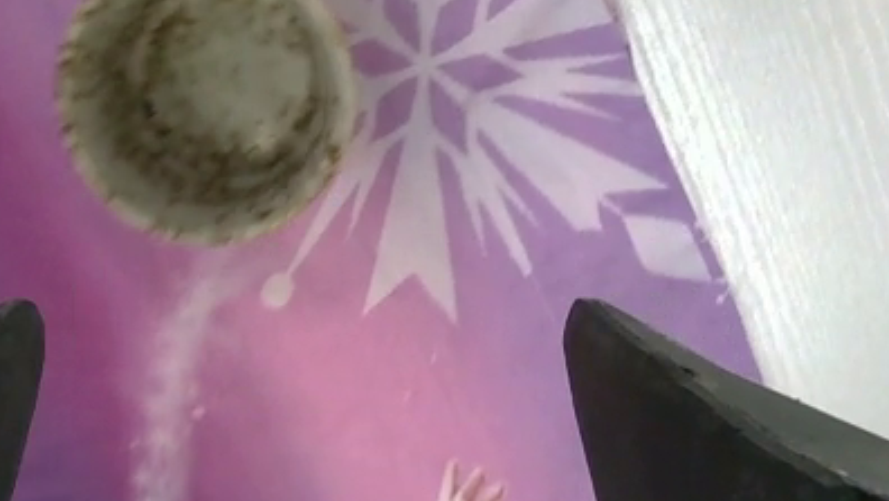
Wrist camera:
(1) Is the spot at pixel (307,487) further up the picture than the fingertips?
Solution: no
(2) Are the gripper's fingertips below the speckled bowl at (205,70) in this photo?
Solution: yes
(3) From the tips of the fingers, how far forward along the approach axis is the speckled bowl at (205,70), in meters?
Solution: 0.100
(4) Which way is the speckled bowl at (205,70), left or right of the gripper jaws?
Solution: left
